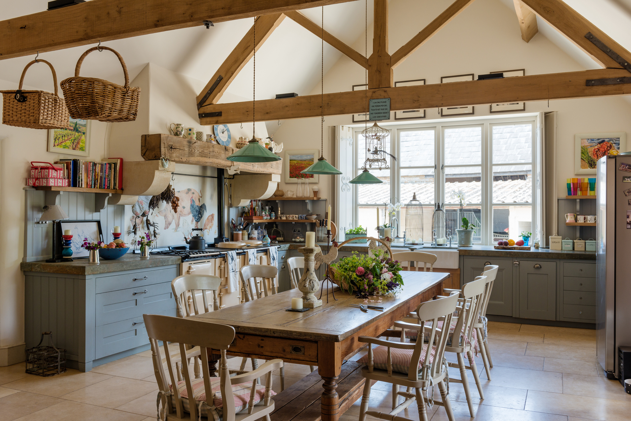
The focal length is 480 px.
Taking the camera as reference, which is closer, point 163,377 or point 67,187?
point 163,377

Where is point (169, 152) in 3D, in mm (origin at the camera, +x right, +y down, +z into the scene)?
(-1595, -638, 5293)

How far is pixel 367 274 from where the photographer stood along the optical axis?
12.0 ft

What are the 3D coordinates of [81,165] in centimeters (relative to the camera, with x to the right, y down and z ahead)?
(-231, -44, 478)

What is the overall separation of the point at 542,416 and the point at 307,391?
5.57ft

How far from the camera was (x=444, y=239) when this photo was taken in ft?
23.4

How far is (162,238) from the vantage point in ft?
19.7

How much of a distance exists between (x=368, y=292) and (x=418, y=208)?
13.6 ft

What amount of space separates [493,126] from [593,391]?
168 inches

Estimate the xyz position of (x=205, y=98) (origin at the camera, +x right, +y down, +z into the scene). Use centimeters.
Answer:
(-139, -142, 613)

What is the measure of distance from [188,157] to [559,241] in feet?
15.7

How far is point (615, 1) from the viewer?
4.20 m

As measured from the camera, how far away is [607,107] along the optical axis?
633cm

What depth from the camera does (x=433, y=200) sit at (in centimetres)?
750

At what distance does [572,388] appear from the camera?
12.9 feet

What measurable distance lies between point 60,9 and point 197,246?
3184mm

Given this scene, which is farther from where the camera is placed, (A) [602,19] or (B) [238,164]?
(B) [238,164]

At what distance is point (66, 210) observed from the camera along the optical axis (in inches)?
192

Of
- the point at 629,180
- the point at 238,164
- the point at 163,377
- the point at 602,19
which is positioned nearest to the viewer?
the point at 163,377

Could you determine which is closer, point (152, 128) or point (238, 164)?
point (152, 128)

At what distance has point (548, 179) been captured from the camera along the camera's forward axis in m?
6.59

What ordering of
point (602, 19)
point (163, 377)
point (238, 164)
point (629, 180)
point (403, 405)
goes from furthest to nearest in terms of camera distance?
1. point (238, 164)
2. point (602, 19)
3. point (629, 180)
4. point (403, 405)
5. point (163, 377)

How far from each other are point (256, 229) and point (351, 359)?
3.66m
